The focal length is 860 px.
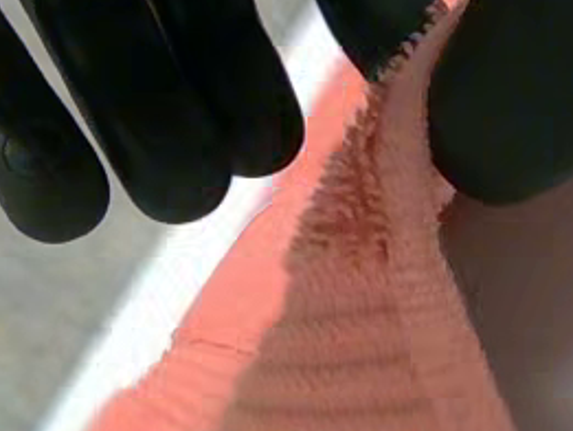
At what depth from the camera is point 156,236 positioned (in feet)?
1.858

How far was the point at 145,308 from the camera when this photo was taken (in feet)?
1.721

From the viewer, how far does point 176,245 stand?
0.545 m

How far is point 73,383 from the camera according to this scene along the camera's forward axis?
1.792 feet

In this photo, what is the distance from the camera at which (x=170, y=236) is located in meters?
0.559

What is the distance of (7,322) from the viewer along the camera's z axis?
20.82 inches
